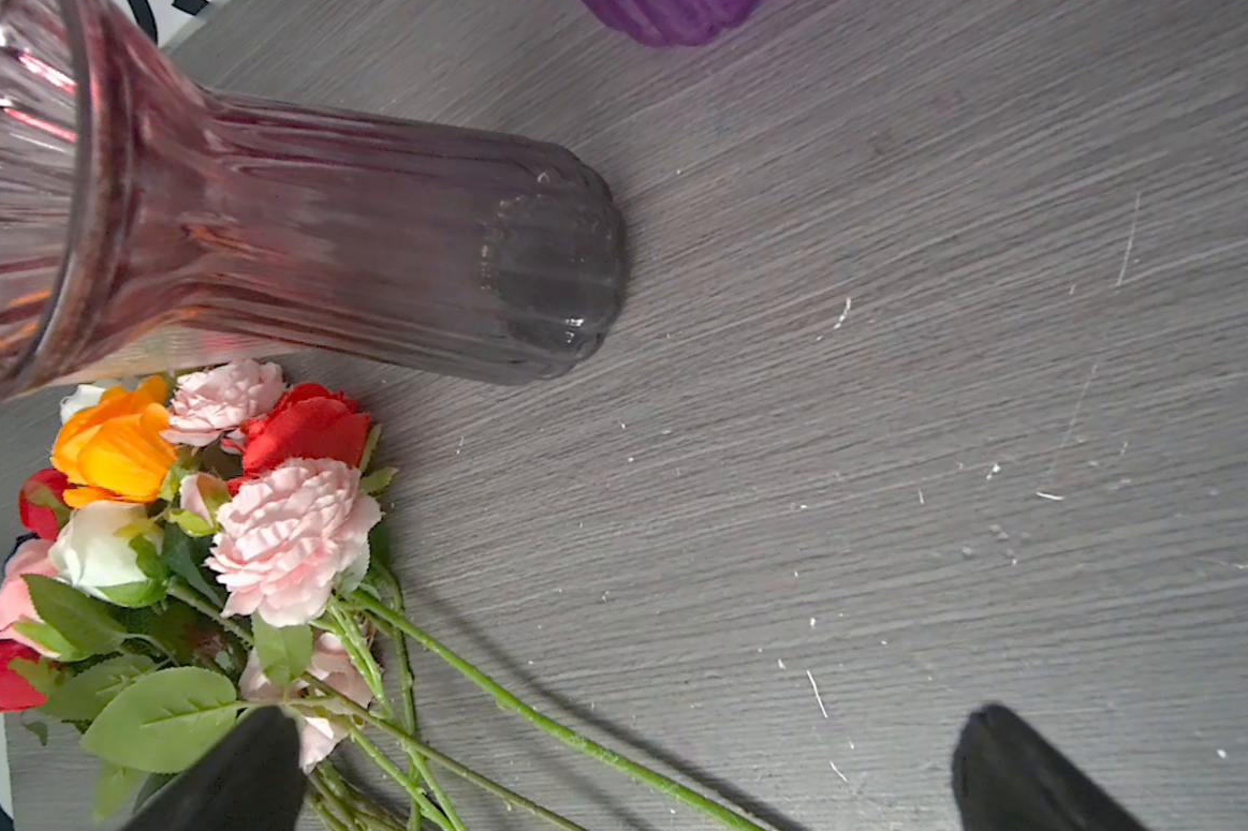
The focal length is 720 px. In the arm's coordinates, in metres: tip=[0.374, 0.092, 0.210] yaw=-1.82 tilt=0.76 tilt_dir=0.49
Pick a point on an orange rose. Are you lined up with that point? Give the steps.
Orange rose: pixel (111, 454)
Going straight down, the gripper lands at: (919, 511)
Offset right in the picture ≈ -0.395 m
Offset up in the picture ≈ 0.010 m
Picture right, in the arm's axes = (cos(yaw), sin(yaw)) = (cos(-1.82), sin(-1.82)) = (-0.247, -0.969)
Picture up, in the arm's axes = (-sin(yaw), cos(yaw)) = (0.969, -0.247)
Move = offset right * picture right + offset up * picture up = -0.395 * (-0.247, -0.969) + 0.010 * (0.969, -0.247) = (0.107, 0.380) m
New position = tip + move = (0.374, 0.092) + (0.107, 0.380) = (0.481, 0.472) m
Length of the move = sqrt(0.107^2 + 0.380^2) = 0.395 m
Lined up (within 0.02 m)? 0.395 >= 0.02, so no
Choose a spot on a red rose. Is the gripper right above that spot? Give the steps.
Red rose: pixel (318, 427)
Going straight down, the gripper lands at: (919, 511)
Offset right in the picture ≈ -0.282 m
Offset up in the picture ≈ 0.024 m
Picture right, in the arm's axes = (cos(yaw), sin(yaw)) = (cos(-1.82), sin(-1.82)) = (-0.247, -0.969)
Picture up, in the arm's axes = (-sin(yaw), cos(yaw)) = (0.969, -0.247)
Move = offset right * picture right + offset up * picture up = -0.282 * (-0.247, -0.969) + 0.024 * (0.969, -0.247) = (0.093, 0.267) m
New position = tip + move = (0.374, 0.092) + (0.093, 0.267) = (0.467, 0.359) m
Length of the move = sqrt(0.093^2 + 0.267^2) = 0.283 m
Lined up (within 0.02 m)? 0.283 >= 0.02, so no
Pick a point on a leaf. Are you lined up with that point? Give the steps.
Leaf: pixel (167, 717)
Going straight down, the gripper lands at: (919, 511)
Offset right in the picture ≈ -0.341 m
Offset up in the picture ≈ -0.111 m
Picture right, in the arm's axes = (cos(yaw), sin(yaw)) = (cos(-1.82), sin(-1.82)) = (-0.247, -0.969)
Picture up, in the arm's axes = (-sin(yaw), cos(yaw)) = (0.969, -0.247)
Move = offset right * picture right + offset up * picture up = -0.341 * (-0.247, -0.969) + (-0.111) * (0.969, -0.247) = (-0.023, 0.358) m
New position = tip + move = (0.374, 0.092) + (-0.023, 0.358) = (0.351, 0.450) m
Length of the move = sqrt((-0.023)^2 + 0.358^2) = 0.359 m
Lined up (within 0.02 m)? 0.359 >= 0.02, so no
